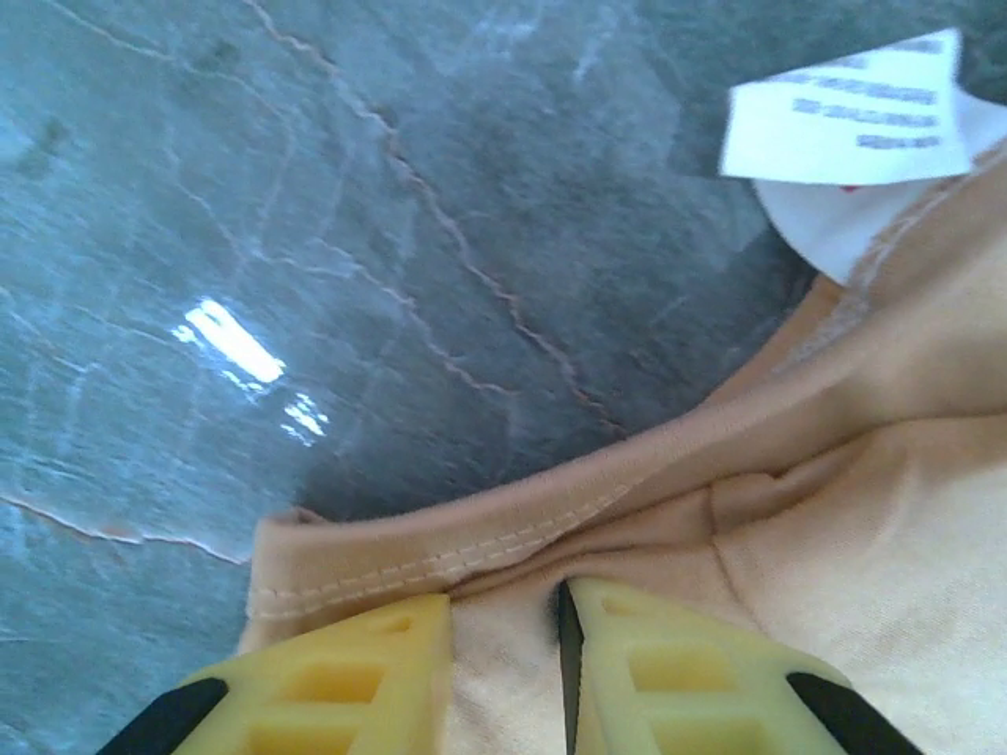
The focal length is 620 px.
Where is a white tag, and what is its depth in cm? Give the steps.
Position in the image: (861, 118)
Endpoints: (728, 130), (953, 102)
Size in the image = √((953 − 728)² + (130 − 102)²) = 227 px
True size ≈ 2.6 cm
Depth = focal length × true size ÷ size in the image = 620 × 2.6 ÷ 227 = 7.1 cm
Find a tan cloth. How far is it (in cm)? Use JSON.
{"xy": [823, 507], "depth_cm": 8.6}
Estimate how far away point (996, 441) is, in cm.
8.3
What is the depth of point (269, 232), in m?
0.081
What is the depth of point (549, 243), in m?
0.081
